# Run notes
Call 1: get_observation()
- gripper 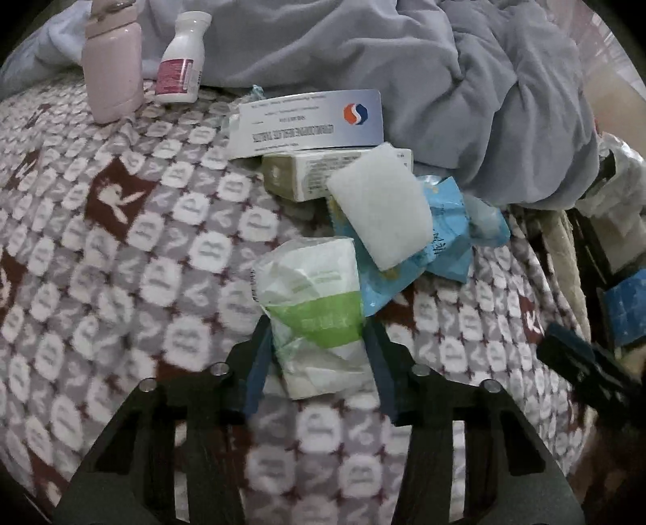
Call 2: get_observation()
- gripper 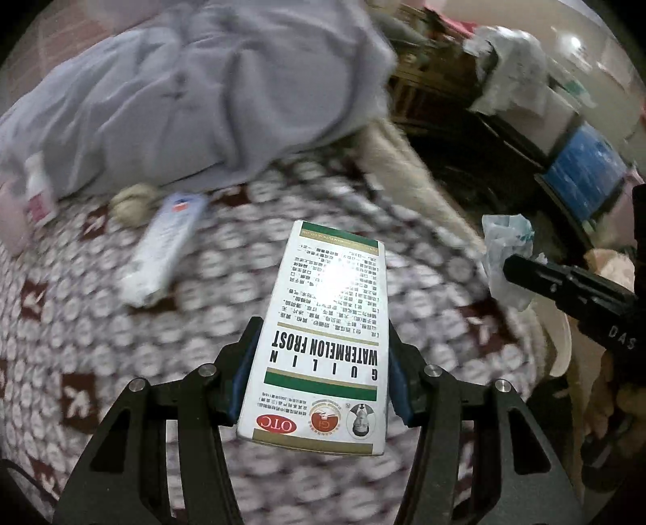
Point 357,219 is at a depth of 266 mm.
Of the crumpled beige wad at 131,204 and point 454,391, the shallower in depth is point 454,391.
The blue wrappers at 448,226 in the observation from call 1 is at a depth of 156 mm.
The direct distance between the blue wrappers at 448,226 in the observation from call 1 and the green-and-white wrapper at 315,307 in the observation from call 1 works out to 113 mm.
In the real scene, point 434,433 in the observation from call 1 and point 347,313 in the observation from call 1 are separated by 67 mm, point to point.
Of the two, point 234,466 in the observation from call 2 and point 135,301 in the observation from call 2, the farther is point 135,301 in the observation from call 2.
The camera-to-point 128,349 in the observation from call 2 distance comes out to 155 mm.
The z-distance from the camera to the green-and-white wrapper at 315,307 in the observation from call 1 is 108 mm.
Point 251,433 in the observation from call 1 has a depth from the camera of 97 mm.
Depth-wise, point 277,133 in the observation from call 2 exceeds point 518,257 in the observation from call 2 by 111 mm.
